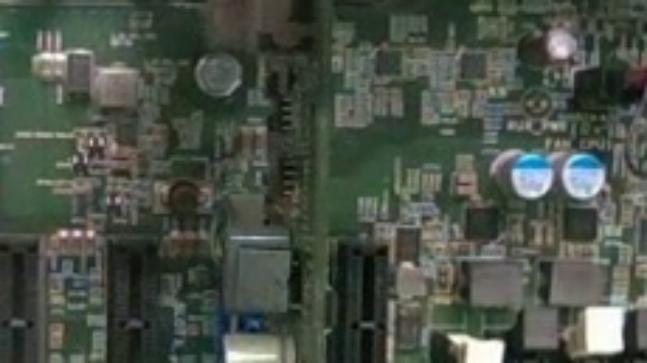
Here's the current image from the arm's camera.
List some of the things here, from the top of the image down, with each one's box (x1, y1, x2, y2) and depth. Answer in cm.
- blue and silver capacitor: [489, 149, 557, 203], 19.8 cm
- blue and silver capacitor: [554, 152, 608, 203], 19.8 cm

